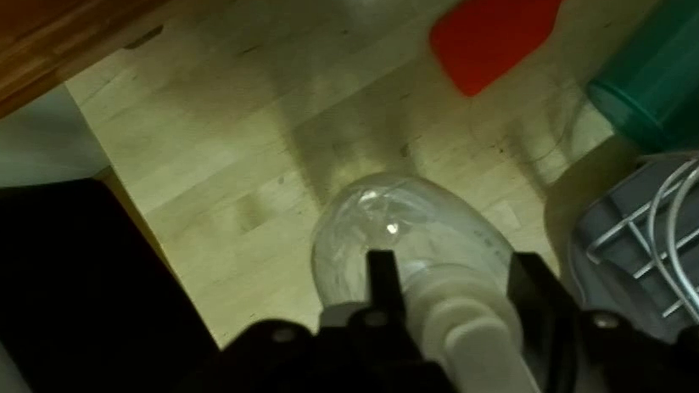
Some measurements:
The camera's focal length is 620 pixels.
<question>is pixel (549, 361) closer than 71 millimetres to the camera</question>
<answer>no</answer>
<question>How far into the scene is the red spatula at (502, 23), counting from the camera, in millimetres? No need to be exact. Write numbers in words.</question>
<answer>four hundred twenty-nine millimetres</answer>
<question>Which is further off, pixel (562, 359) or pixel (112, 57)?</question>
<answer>pixel (112, 57)</answer>
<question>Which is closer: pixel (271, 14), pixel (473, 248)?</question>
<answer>pixel (473, 248)</answer>
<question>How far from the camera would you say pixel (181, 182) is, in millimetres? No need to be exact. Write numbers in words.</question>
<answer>four hundred thirty-five millimetres</answer>
